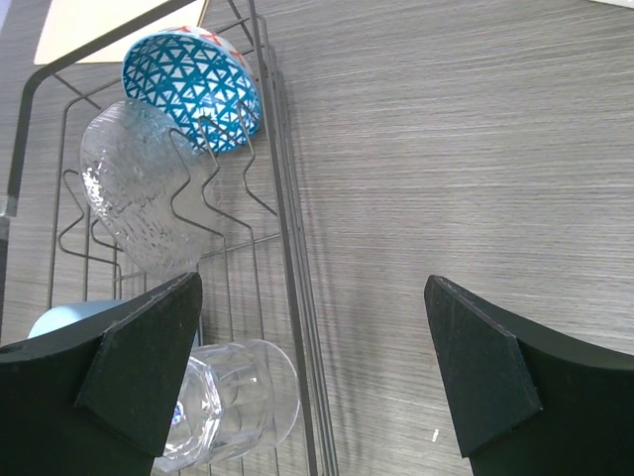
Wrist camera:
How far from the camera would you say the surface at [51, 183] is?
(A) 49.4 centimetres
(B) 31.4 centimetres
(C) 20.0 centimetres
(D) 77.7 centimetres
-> (A)
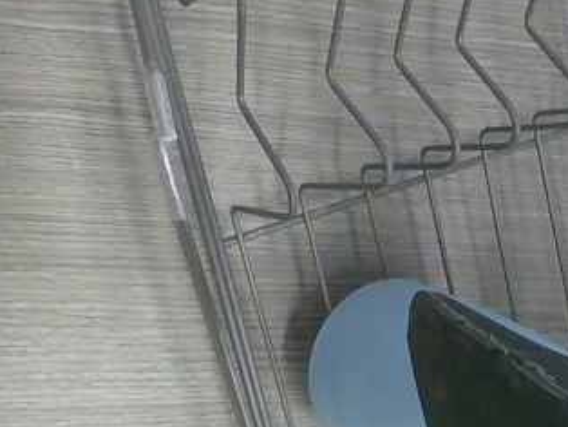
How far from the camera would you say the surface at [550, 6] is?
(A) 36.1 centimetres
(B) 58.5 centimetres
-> (A)
